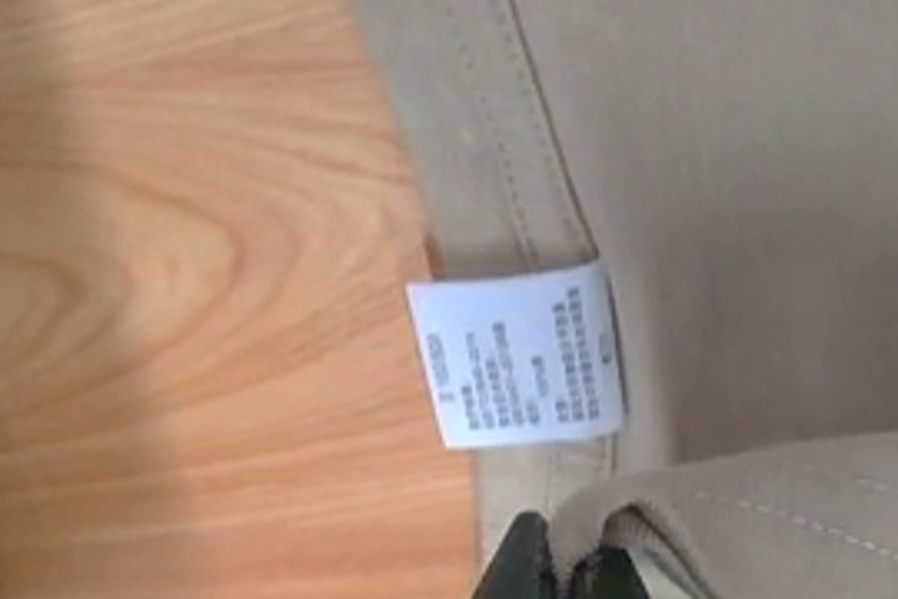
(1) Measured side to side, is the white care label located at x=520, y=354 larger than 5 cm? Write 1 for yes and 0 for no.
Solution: 0
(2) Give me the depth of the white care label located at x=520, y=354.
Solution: Roughly 20.9 cm
